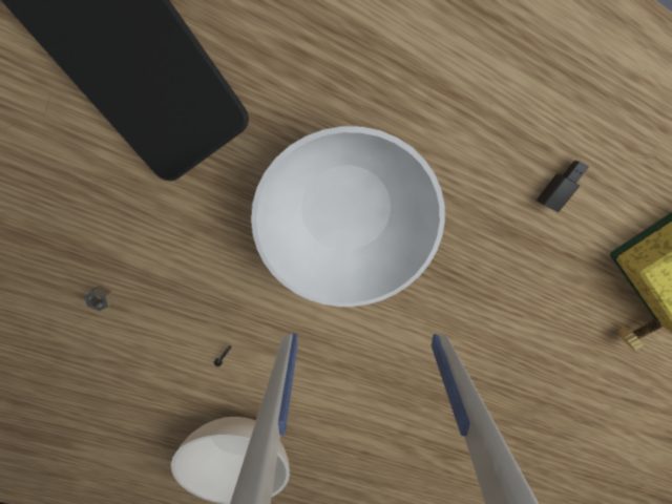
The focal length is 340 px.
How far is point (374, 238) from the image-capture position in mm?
244

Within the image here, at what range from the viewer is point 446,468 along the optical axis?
37.8cm

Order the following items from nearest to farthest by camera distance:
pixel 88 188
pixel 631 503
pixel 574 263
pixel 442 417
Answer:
pixel 88 188 < pixel 574 263 < pixel 442 417 < pixel 631 503

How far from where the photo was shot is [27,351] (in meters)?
0.291

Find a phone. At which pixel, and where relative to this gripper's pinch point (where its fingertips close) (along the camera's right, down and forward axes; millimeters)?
[141, 76], offset (-120, -130, 72)

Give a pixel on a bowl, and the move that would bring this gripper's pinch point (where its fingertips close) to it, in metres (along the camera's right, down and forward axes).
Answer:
[348,216], offset (-0.002, -0.055, 0.117)

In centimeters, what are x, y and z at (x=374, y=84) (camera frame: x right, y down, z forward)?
(2.3, -10.0, 20.2)

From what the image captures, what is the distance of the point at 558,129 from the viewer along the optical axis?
0.216 meters

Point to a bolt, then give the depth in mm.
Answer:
(221, 358), 292 mm

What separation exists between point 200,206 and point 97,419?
0.259 metres

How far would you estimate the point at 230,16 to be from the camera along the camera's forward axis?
0.610 ft

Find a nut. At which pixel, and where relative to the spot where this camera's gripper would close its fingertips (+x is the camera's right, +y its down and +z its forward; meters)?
(96, 300), offset (-0.198, 0.008, 0.146)

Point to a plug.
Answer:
[562,187]

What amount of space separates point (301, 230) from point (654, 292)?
0.826 feet

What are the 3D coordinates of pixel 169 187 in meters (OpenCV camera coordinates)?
(-0.112, -0.044, 0.228)

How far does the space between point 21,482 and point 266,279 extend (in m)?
0.394

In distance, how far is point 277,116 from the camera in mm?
209

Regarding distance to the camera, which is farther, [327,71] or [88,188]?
[88,188]

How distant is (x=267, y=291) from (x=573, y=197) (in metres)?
0.233

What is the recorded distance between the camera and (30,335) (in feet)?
0.930

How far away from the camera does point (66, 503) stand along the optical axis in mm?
396

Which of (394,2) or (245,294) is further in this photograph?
(245,294)
